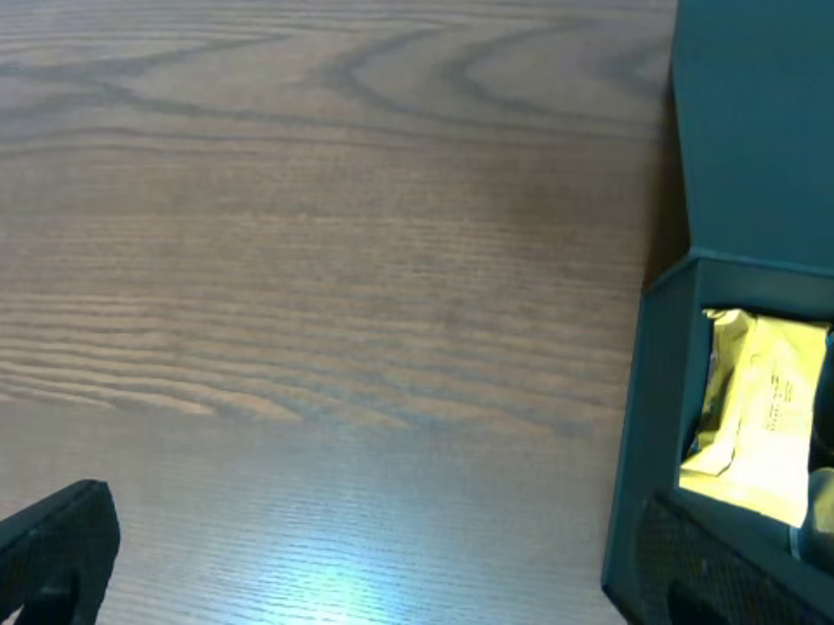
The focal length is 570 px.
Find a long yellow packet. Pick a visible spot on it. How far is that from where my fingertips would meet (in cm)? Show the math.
Where the fingertips would meet: at (365, 512), depth ≈ 9.5 cm
Long yellow packet: at (742, 469), depth ≈ 30.0 cm
Forward = object depth - fingertip depth = 30.0 - 9.5 = 20.5 cm
Right of the fingertips ≈ 20.0 cm
Down from the fingertips ≈ 5.0 cm
Total distance = sqrt(forward^2 + right^2 + down^2) = sqrt(20.5^2 + 20.0^2 + 5.0^2) = 29.1 cm
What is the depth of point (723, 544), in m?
0.072
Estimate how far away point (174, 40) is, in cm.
44.9
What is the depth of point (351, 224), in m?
0.394
